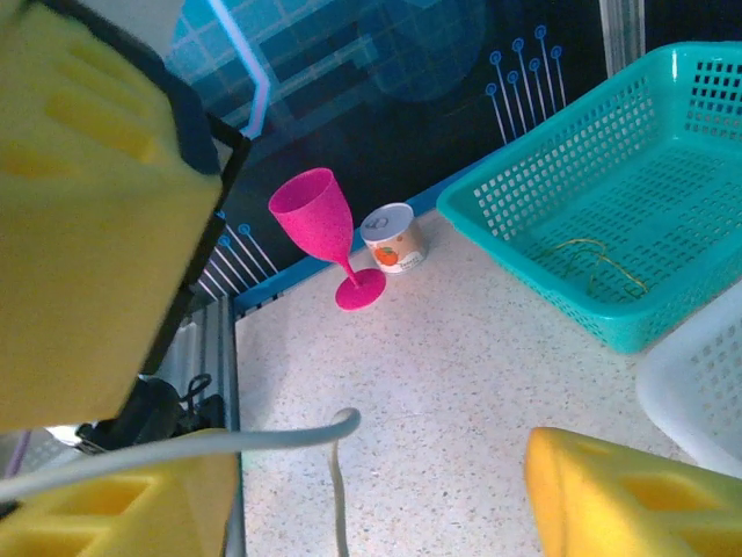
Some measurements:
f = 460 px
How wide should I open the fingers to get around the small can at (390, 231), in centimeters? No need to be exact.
7 cm.
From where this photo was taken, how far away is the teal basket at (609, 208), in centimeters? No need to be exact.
52 cm.
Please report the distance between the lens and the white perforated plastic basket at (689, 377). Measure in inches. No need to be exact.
11 in.
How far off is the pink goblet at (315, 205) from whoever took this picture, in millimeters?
485 mm.
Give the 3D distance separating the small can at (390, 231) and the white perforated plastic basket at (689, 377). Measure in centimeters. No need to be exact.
36 cm.
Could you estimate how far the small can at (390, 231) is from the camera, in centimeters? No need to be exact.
57 cm.
